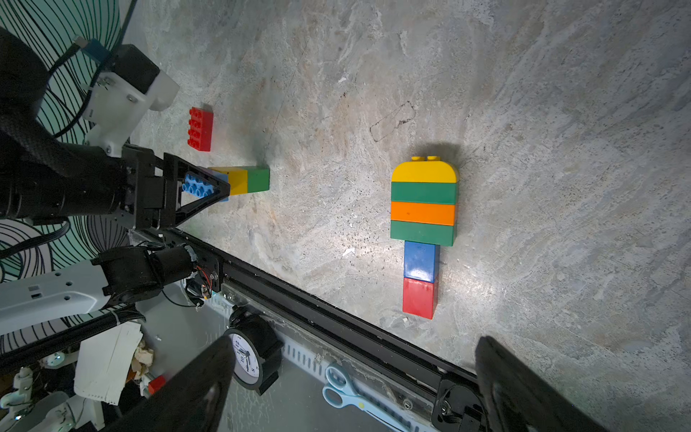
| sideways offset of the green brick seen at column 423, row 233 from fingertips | right by 71 mm |
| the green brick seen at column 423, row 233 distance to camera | 247 mm |
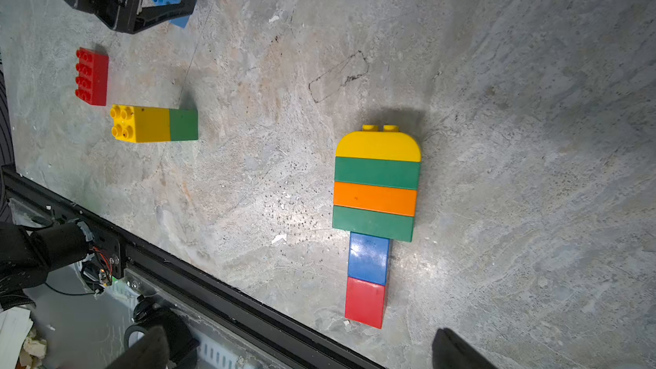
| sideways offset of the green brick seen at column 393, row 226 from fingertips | right by 74 mm |
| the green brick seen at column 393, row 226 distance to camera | 207 mm |
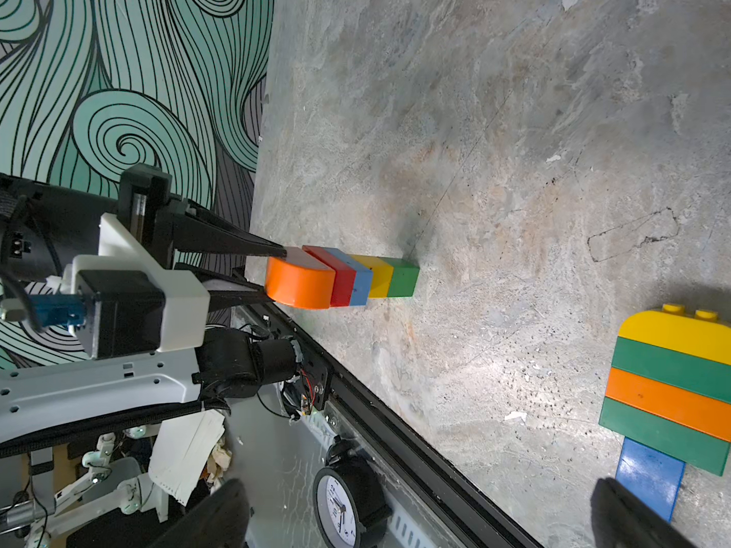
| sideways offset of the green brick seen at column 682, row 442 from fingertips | right by 155 mm |
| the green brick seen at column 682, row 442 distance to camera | 200 mm |
